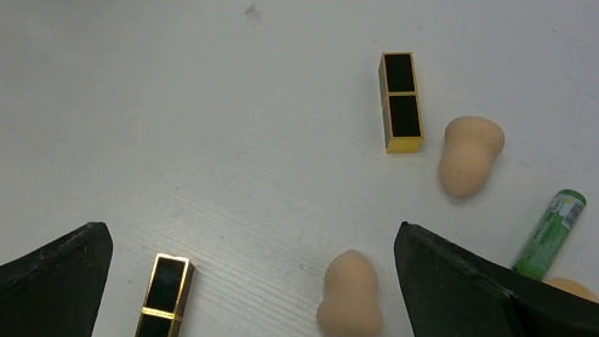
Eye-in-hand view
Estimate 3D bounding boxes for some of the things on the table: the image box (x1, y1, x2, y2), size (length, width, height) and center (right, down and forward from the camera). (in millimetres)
- beige peanut-shaped object: [439, 116, 506, 199]; [50, 36, 34]; [113, -4, 337] mm
- black and gold box: [378, 53, 423, 153]; [73, 25, 21]; [72, -46, 362] mm

